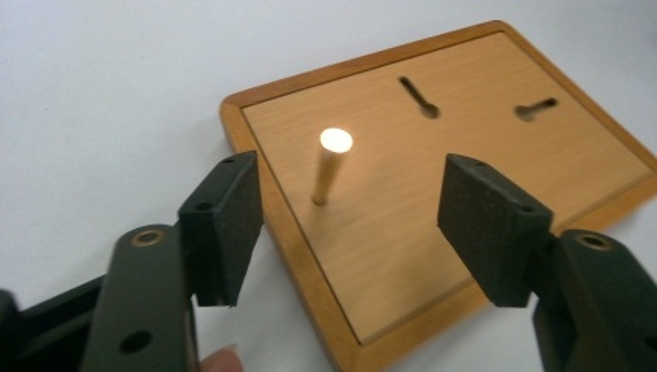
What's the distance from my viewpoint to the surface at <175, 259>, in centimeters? Roughly 6.4 centimeters.
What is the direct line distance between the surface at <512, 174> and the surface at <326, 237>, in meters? Roughly 0.083 meters.
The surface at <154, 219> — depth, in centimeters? Roughly 13.7 centimeters.
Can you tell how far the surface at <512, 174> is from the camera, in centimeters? Roughly 14.1 centimeters.
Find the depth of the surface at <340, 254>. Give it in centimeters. Roughly 12.1 centimeters.
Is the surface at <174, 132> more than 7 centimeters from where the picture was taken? Yes.
